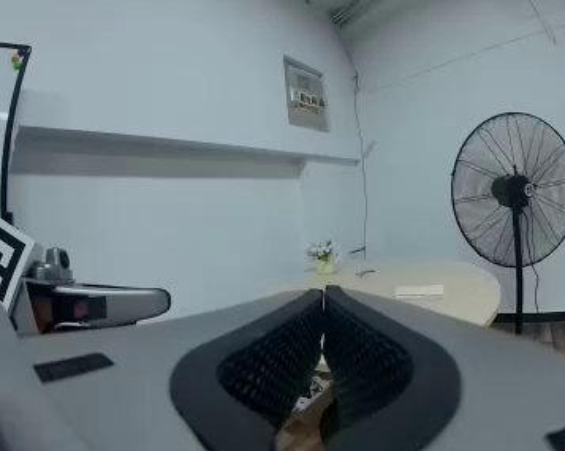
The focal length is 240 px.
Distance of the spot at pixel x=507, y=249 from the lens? 99.7 cm
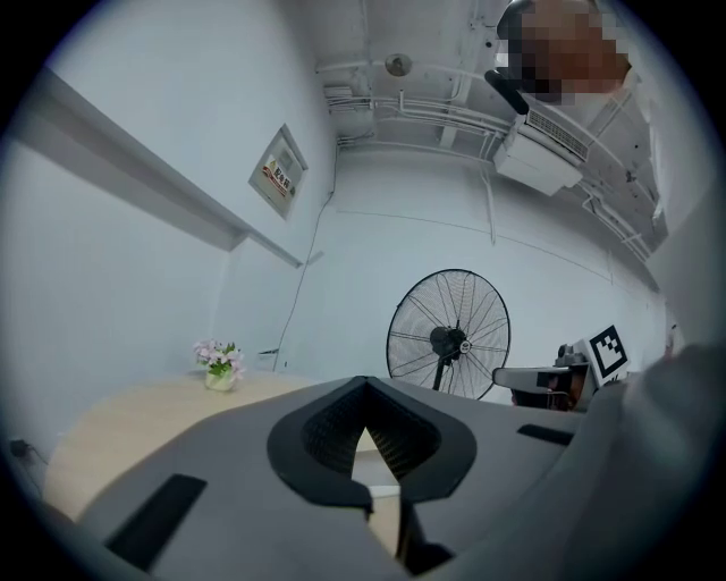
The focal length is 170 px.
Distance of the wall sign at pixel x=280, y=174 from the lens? 104.7 cm
